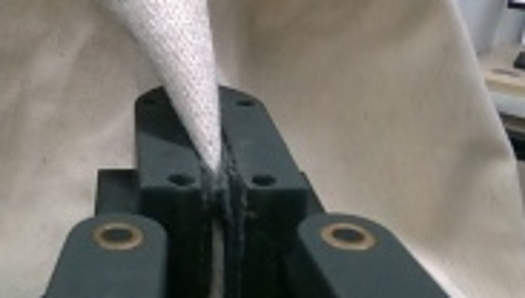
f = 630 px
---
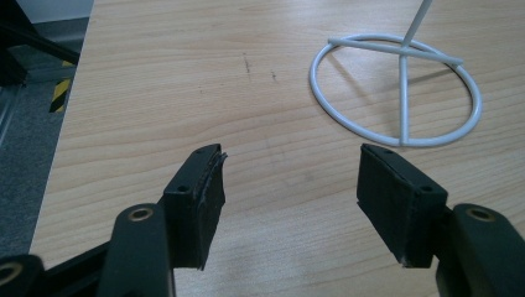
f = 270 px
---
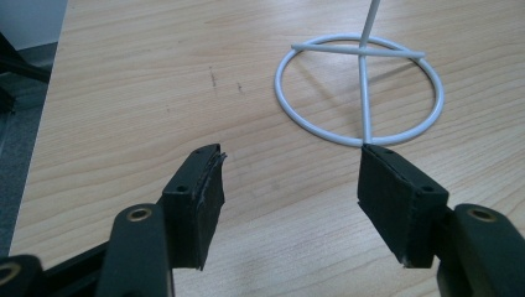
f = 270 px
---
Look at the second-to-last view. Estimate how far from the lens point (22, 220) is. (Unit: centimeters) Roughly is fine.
79
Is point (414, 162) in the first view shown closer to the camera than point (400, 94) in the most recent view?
yes
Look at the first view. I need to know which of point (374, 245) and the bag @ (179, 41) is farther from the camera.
bag @ (179, 41)
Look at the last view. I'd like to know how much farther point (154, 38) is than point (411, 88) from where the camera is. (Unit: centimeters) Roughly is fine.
6
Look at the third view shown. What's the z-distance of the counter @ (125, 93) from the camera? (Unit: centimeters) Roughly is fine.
24
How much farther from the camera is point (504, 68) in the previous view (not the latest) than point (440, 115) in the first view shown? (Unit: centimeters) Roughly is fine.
5
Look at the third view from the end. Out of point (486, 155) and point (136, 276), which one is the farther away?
point (486, 155)
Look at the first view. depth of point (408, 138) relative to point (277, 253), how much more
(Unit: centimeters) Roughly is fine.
10
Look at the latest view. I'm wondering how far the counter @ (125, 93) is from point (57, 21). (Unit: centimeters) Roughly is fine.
135
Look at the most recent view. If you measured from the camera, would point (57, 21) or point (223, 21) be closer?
point (223, 21)
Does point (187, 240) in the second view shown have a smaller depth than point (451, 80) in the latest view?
yes
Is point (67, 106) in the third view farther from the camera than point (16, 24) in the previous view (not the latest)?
no
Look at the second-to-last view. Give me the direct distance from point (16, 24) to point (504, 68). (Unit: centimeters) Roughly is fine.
141
